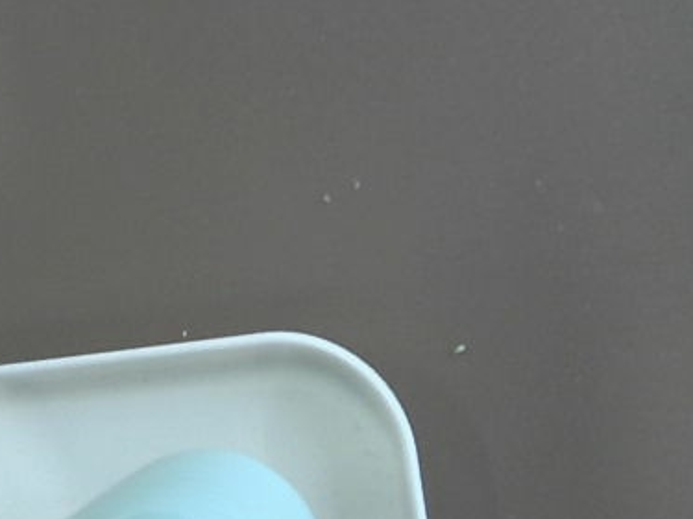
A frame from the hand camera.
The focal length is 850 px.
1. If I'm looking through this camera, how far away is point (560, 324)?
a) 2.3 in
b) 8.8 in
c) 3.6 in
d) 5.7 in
b
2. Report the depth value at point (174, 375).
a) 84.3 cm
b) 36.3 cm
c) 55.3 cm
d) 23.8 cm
d
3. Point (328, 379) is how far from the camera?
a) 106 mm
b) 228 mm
b
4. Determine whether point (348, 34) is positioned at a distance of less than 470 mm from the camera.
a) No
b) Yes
b
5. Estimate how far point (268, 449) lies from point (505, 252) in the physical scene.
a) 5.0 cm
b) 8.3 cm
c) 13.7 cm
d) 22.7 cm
b
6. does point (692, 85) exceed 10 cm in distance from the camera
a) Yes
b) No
a
